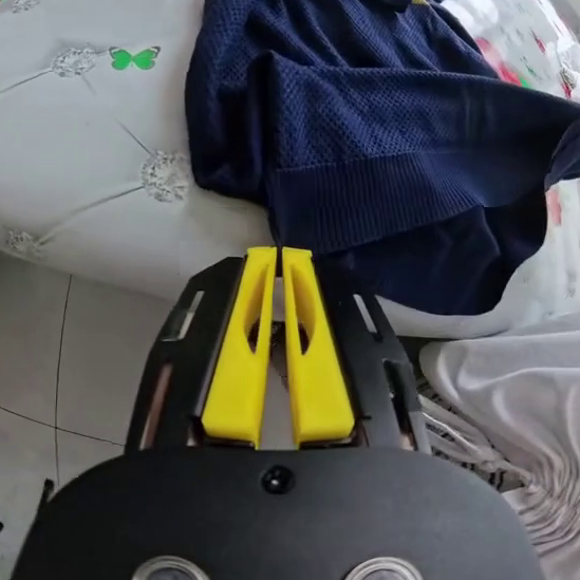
Estimate how far from the lens pixel (x=214, y=254) is. Answer in centimeters. Number only.
18.3
Next, the distance between pixel (x=241, y=232) and pixel (x=388, y=11). Answer in centimeters. Number only.
29.0
Depth reading at pixel (x=388, y=11)? Answer in centimeters. Number only.
21.5
Is the gap between the camera and pixel (x=359, y=343) smaller than 4 centimetres?
no
From the viewpoint of this shot, is pixel (x=333, y=440) under 20 centimetres away?
yes
